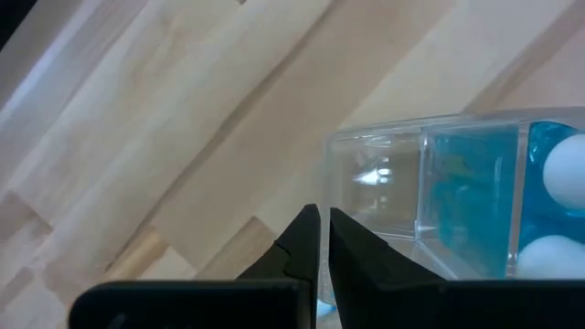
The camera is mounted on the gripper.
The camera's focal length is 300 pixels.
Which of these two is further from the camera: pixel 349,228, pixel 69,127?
pixel 69,127
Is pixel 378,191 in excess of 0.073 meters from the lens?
yes
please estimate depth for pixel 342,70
approx. 0.167 meters
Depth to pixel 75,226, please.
approx. 0.190 meters
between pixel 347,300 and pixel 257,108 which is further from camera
pixel 257,108
